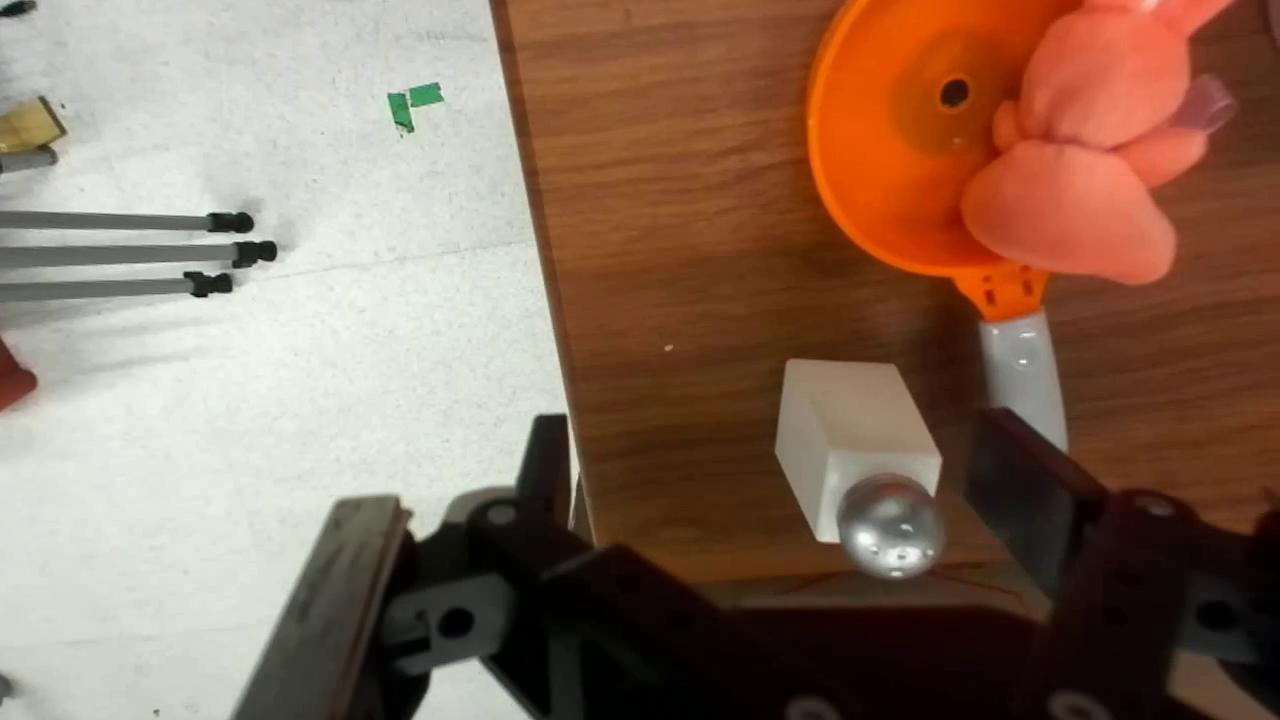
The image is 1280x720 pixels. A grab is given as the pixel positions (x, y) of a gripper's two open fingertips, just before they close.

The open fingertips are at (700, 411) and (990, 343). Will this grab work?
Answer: No

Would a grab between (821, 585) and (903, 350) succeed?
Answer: Yes

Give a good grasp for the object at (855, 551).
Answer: [[762, 511], [975, 431]]

